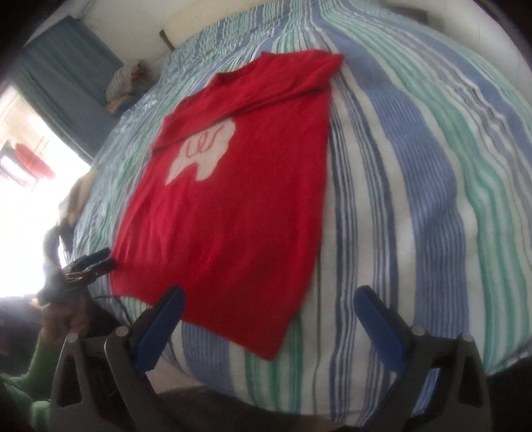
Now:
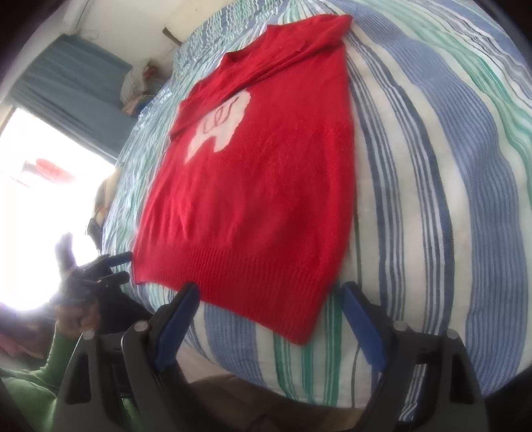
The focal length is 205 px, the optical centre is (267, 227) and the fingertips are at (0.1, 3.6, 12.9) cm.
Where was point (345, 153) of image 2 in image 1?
[316, 204]
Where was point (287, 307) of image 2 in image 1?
[257, 329]
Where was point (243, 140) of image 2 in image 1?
[225, 174]
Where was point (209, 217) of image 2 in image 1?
[188, 244]
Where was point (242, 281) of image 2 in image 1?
[219, 304]
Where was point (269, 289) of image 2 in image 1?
[242, 313]
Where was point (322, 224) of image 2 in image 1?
[290, 264]
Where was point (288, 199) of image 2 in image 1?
[262, 239]
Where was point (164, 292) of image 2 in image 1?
[141, 306]
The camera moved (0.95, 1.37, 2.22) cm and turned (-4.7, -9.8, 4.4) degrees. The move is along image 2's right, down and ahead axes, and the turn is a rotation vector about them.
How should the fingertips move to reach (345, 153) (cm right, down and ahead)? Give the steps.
In image 1: (316, 204)
Lens distortion: too large to triangulate
Depth ≈ 11.8 cm
Right of the camera ≈ 4.9 cm
Down from the camera ≈ -4.7 cm
Offset = (right, down, depth) − fingertips = (4.9, -4.7, 11.8) − (0.1, 3.6, 12.9) = (4.8, -8.3, -1.1) cm
Would closing now pinch that exact spot? no
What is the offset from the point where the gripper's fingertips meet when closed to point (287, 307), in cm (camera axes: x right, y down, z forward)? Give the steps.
In image 1: (257, 329)
Lens distortion: small
Without the rotation = (257, 329) rotated by (4.7, 9.8, -4.4) degrees = (299, 309)
Shift in x = 299 − 287 = 12 px
Pixels from centre = 299 − 267 = 32 px
Depth = (focal length × move right − pixels from centre × move ahead) / shift = (205 × 0.95 − 32 × 2.22) / 12 = (194.75 − 71.04) / 12 = 123.71 / 12 = 10.3 cm
Right of the camera ≈ 1.0 cm
Down from the camera ≈ 4.3 cm
Offset = (right, down, depth) − fingertips = (1.0, 4.3, 10.3) − (0.1, 3.6, 12.9) = (0.9, 0.7, -2.6) cm
Would closing now pinch that exact spot? maybe
